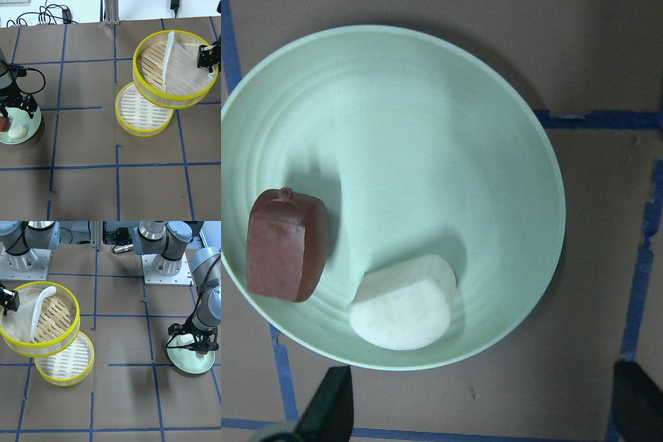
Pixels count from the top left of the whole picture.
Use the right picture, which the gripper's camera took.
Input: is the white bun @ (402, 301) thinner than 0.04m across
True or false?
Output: False.
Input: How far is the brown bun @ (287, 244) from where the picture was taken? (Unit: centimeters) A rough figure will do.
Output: 22
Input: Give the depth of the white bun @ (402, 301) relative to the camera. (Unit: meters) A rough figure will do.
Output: 0.23
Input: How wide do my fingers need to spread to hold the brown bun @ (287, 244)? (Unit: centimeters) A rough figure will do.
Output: 4
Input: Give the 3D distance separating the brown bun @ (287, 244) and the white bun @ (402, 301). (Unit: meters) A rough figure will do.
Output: 0.07
